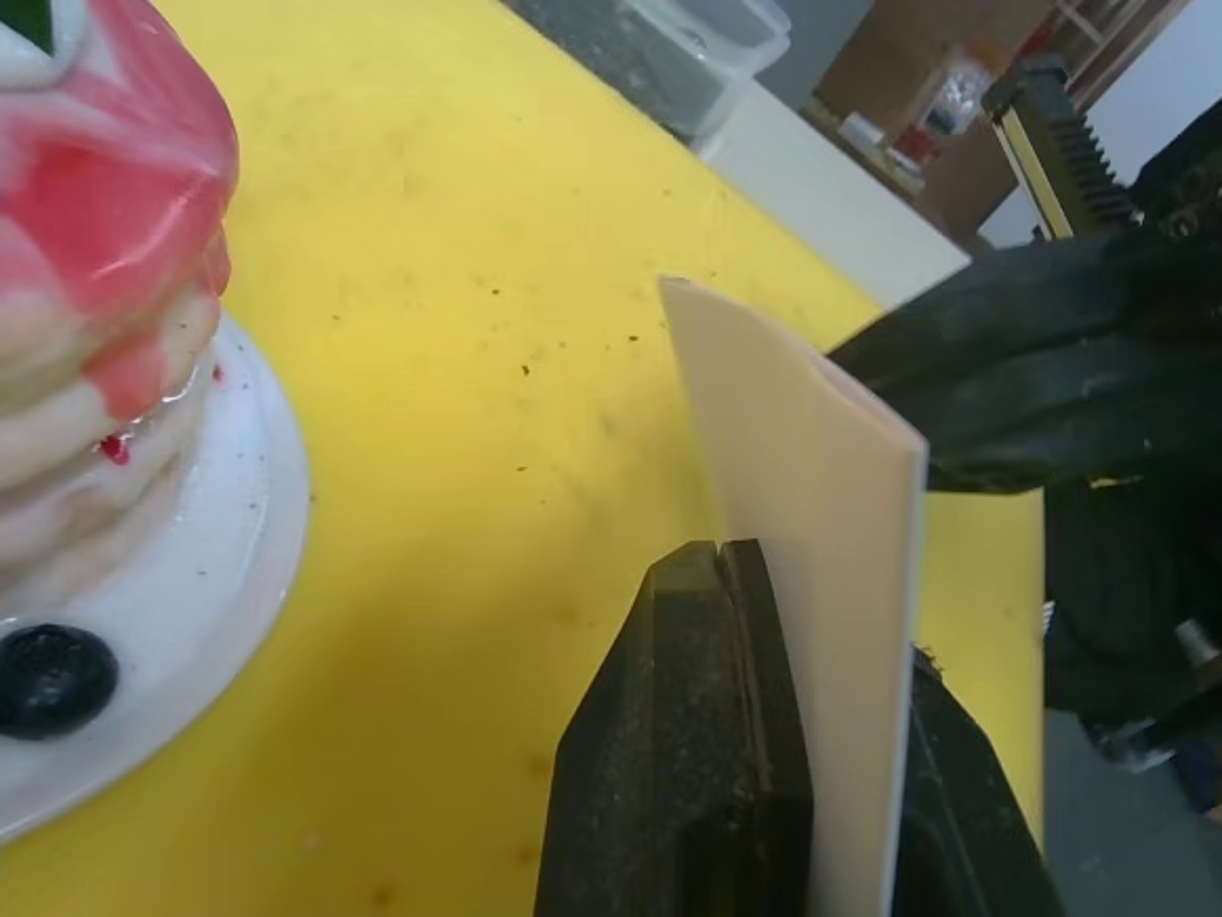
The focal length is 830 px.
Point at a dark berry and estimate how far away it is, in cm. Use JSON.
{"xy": [57, 671], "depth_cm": 9.6}
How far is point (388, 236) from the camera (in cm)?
20.8
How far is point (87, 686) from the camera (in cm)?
9.8
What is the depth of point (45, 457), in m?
0.087
